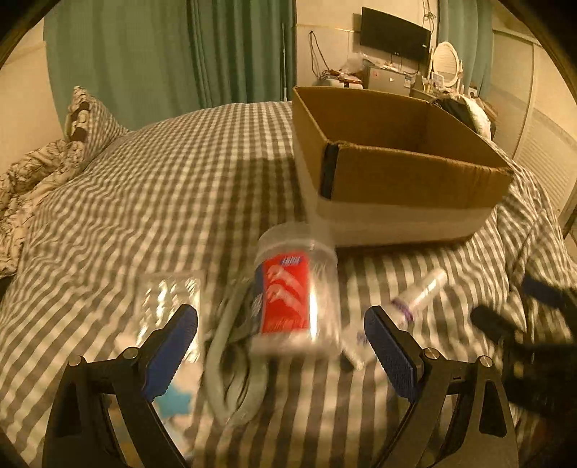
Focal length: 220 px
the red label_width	26 mm
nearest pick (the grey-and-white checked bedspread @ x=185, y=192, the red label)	the red label
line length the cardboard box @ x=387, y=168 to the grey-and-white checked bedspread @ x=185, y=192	236 mm
